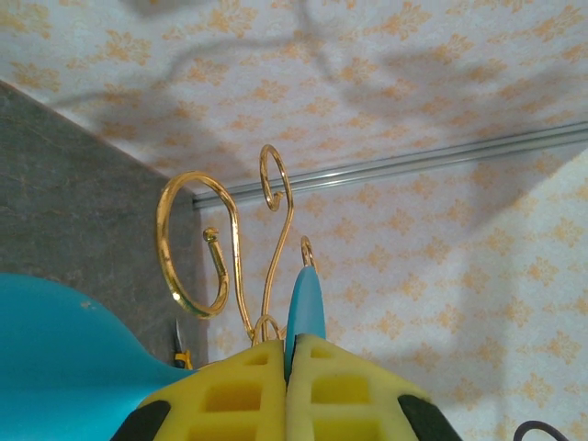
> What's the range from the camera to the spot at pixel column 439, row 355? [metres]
0.725 metres
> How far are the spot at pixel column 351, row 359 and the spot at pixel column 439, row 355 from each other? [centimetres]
75.0 centimetres
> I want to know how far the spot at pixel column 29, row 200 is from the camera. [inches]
16.9 inches
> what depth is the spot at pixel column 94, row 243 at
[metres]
0.522 metres
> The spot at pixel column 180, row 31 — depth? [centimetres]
38.7 centimetres
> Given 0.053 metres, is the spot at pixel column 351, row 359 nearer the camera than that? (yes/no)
no
